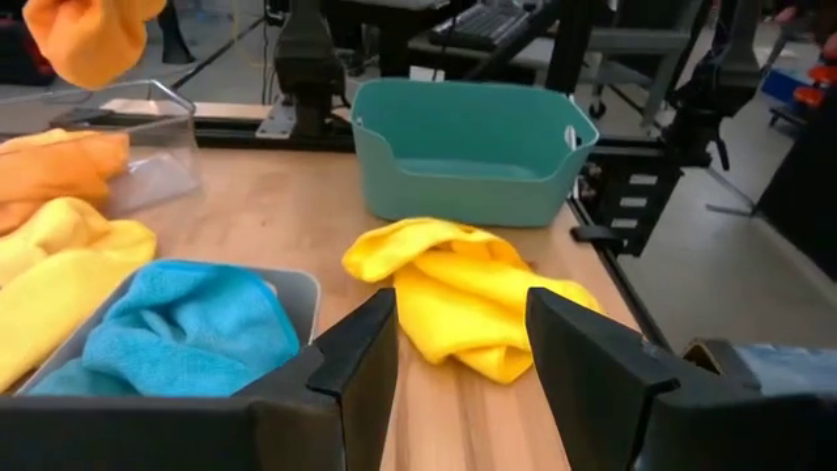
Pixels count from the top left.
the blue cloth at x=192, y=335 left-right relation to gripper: left
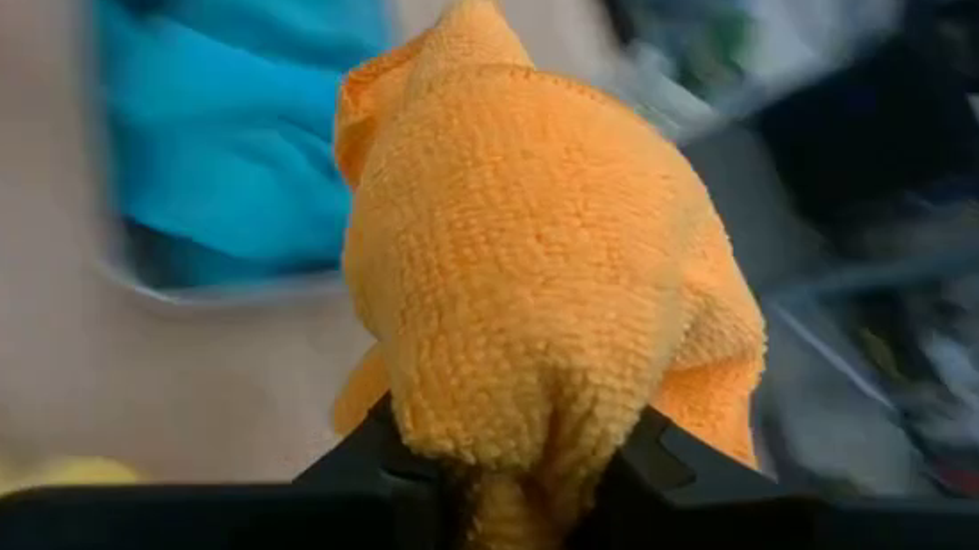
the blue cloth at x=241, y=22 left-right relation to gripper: left
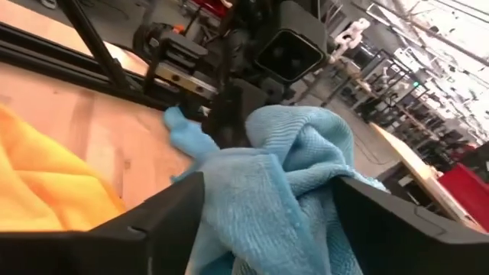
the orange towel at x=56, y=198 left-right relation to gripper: left
